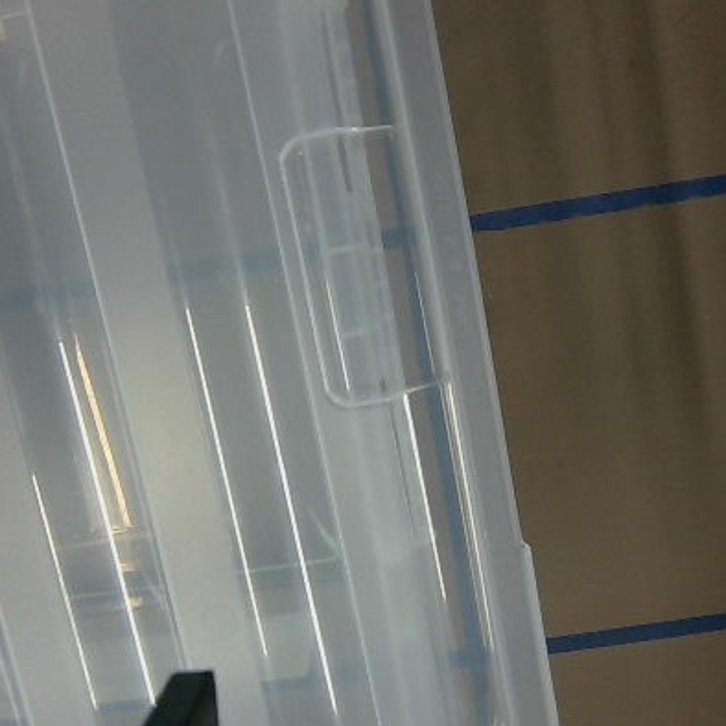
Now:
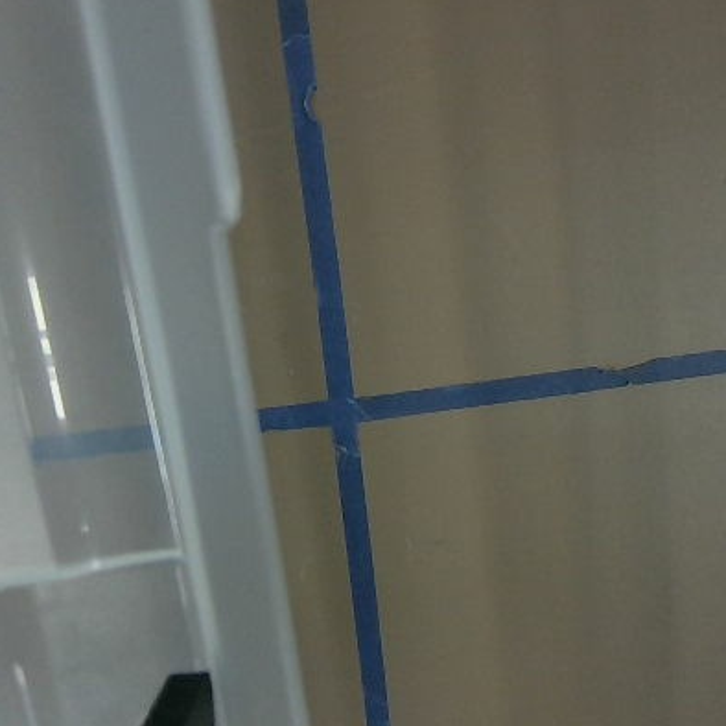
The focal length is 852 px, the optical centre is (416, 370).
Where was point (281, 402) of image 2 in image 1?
out of view
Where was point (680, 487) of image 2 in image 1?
out of view
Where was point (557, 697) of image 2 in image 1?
out of view
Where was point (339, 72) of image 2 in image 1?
out of view
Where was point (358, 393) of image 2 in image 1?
out of view
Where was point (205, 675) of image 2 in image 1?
on the gripper
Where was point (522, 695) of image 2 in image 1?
out of view
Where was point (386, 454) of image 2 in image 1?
out of view
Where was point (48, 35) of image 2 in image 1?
out of view
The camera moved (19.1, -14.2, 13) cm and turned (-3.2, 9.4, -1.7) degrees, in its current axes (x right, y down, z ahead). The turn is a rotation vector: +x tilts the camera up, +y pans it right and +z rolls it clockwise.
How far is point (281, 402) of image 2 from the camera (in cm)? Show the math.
In image 1: out of view, so can't triangulate
Depth by eye ≈ 32.6 cm
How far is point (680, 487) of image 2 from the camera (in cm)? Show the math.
In image 1: out of view, so can't triangulate
Depth by eye ≈ 35.8 cm
